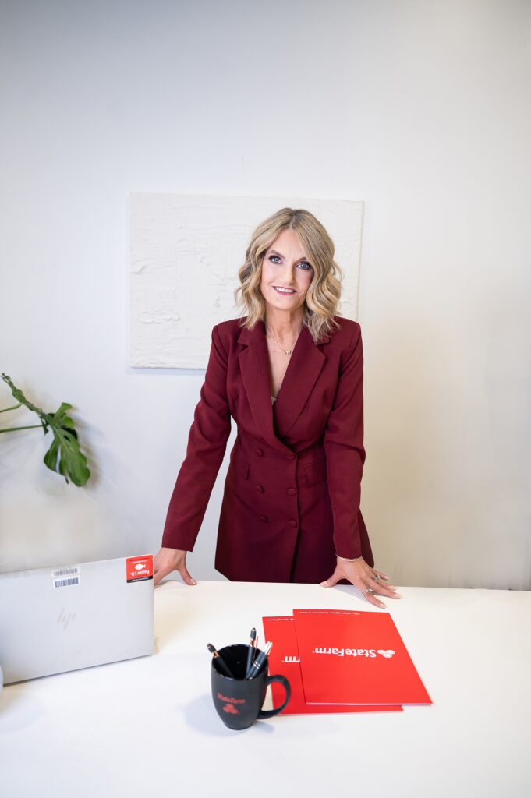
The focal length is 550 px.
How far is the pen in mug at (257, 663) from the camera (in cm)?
96.8
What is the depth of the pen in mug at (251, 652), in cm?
99.2
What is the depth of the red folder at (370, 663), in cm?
113.0
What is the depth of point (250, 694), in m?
0.93
